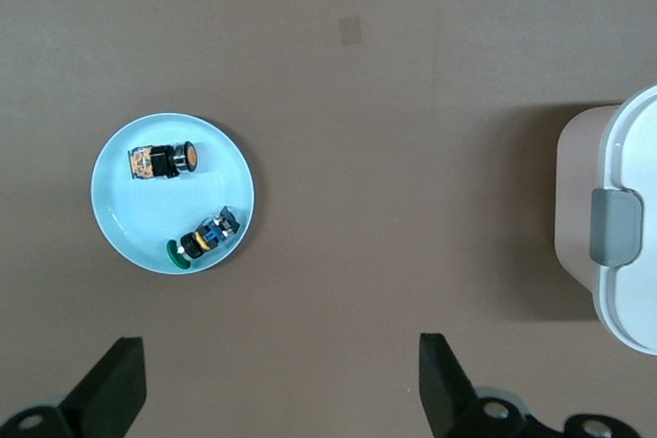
In the pointing direction, the distance still to close between the jaws and the blue plate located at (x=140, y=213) is 38.2 centimetres.
Aligning the TCP with the blue plate requires a shift to the left.
